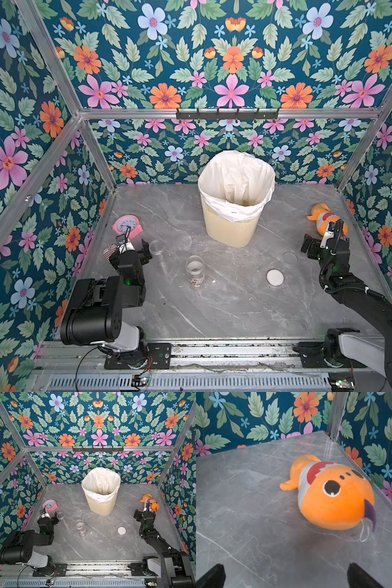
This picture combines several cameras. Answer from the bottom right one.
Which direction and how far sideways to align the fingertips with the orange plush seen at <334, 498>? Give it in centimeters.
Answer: right 6.9 centimeters
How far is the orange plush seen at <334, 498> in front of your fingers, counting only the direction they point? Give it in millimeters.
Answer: around 91 millimeters
